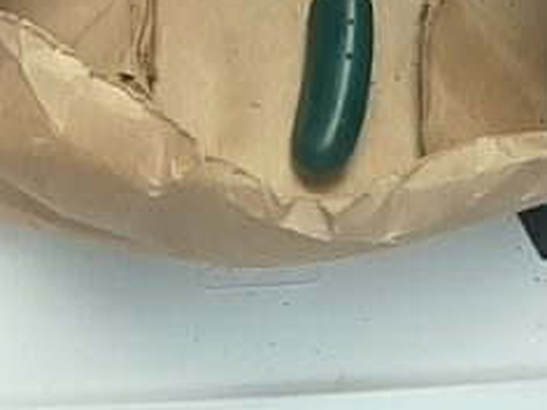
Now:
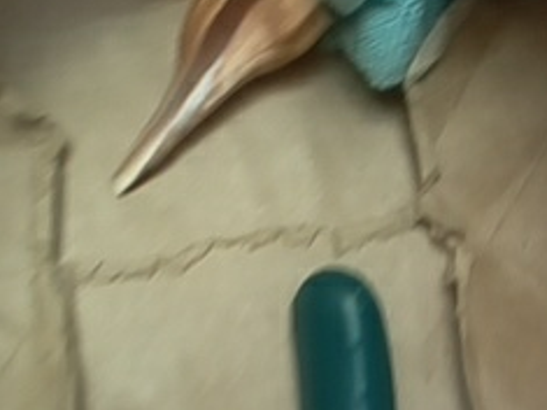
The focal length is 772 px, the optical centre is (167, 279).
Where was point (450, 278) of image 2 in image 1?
[424, 8]
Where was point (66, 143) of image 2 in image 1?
out of view
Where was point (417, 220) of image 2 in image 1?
out of view
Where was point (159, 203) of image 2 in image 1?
out of view
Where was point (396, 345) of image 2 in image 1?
[379, 51]
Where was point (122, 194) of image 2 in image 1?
out of view
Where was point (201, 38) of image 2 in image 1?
out of view
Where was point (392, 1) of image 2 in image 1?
out of view
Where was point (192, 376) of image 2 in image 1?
[231, 45]
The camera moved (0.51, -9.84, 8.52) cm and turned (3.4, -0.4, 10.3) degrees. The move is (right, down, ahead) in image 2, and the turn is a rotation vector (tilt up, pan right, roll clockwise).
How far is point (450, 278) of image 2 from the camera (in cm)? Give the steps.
In image 1: (424, 8)
Lens distortion: small
With the camera's turn undone = (424, 8) rotated by (-3.4, 0.4, -10.3) degrees = (377, 17)
Disparity in y = 17 - 278 = -261 px
Pixels from centre = 17 - 279 = -262 px
Depth = (focal length · move down - pixels from centre · move ahead) / disparity = (772 · (-9.84) - (-262) · 8.52) / (-261) = (-7596.48 - (-2232.24)) / (-261) = -5364.24 / (-261) = 20.6 cm
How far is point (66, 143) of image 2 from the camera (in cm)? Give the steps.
In image 1: out of view, so can't triangulate
Depth ≈ 21.4 cm
